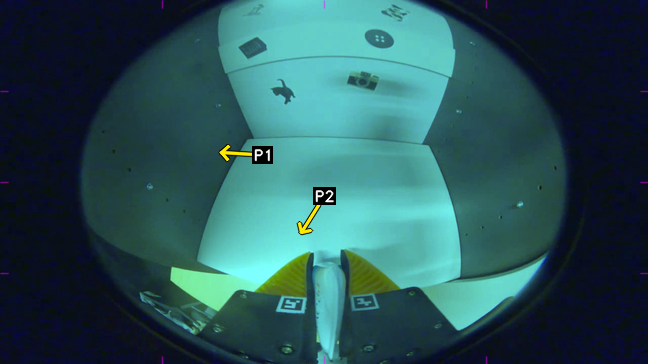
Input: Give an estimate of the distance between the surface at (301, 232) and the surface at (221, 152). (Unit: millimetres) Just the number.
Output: 186
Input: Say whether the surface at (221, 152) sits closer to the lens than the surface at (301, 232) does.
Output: No.
